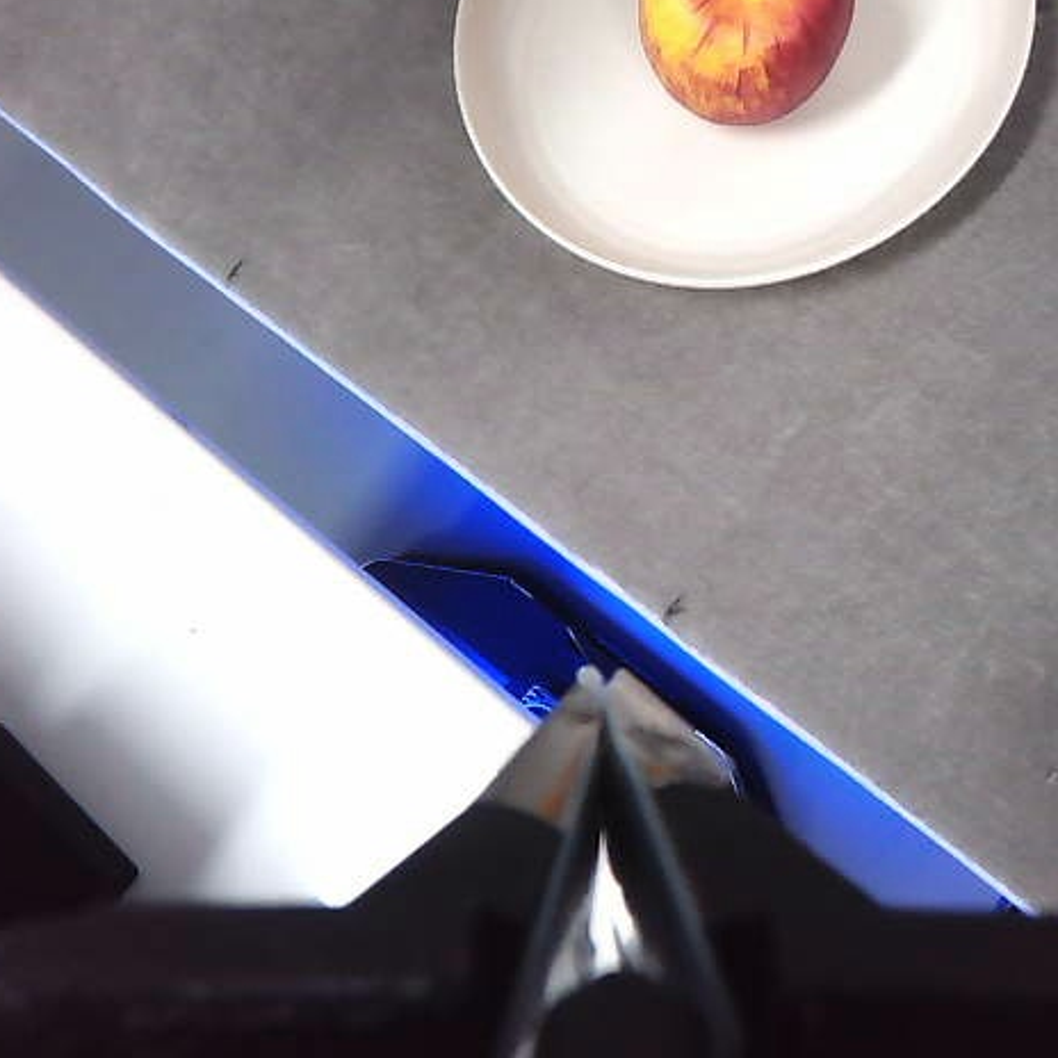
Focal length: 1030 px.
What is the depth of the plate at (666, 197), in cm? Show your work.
Real span ≈ 18.3 cm
Edges: (466, 125), (999, 125)
Span in pixels = 999 - 466 = 533 px
Depth = focal length × real span / span in pixels = 1030 × 18.3 / 533 = 35.4 cm
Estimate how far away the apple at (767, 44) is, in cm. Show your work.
Real span ≈ 6.3 cm
Edges: (644, 44), (842, 44)
Span in pixels = 842 - 644 = 198 px
Depth = focal length × real span / span in pixels = 1030 × 6.3 / 198 = 32.8 cm
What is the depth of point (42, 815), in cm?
38.2
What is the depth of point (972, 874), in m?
0.338
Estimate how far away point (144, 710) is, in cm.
37.1
